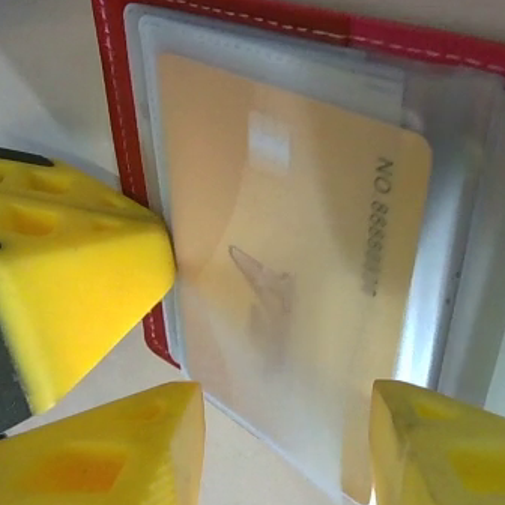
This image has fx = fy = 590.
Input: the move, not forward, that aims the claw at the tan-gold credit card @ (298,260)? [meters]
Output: right: 0.002, up: 0.015
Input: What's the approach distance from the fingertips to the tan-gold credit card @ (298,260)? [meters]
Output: 0.021
